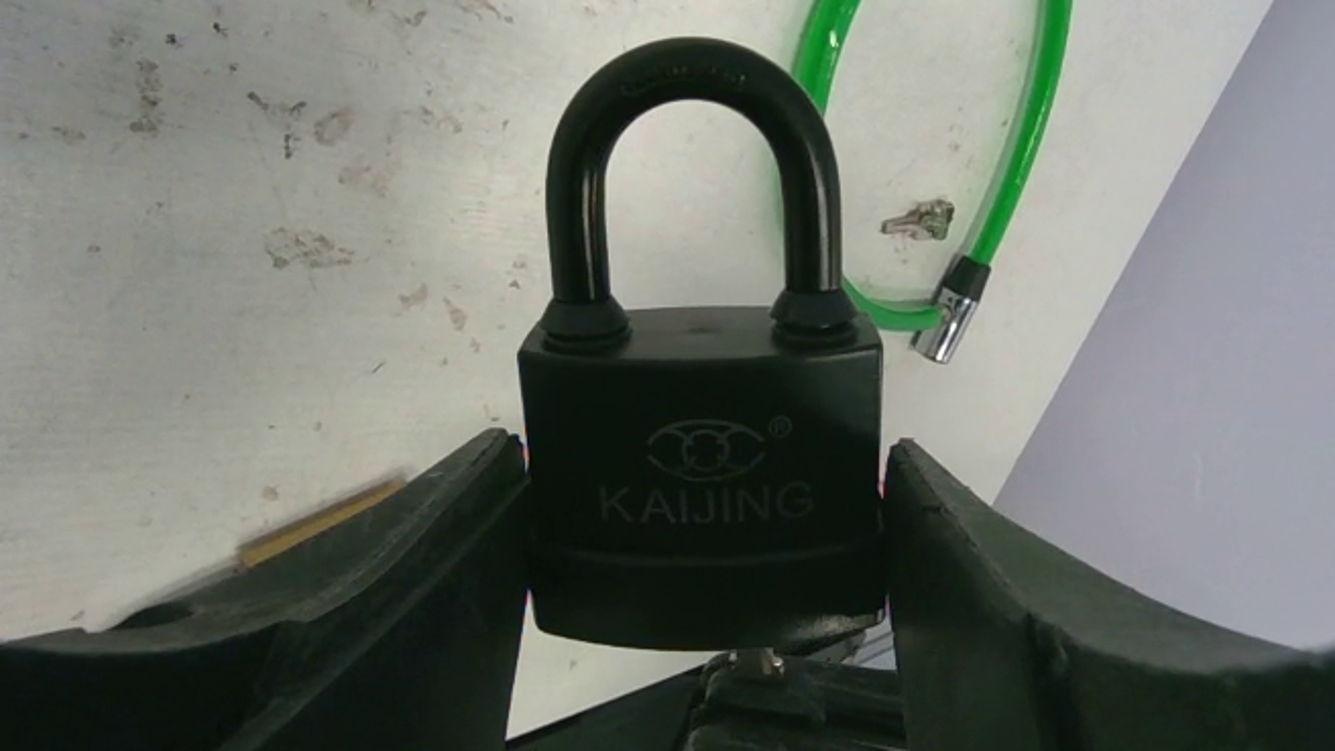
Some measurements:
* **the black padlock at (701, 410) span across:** 5.1 cm
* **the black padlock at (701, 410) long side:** 8.7 cm
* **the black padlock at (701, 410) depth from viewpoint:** 12.3 cm
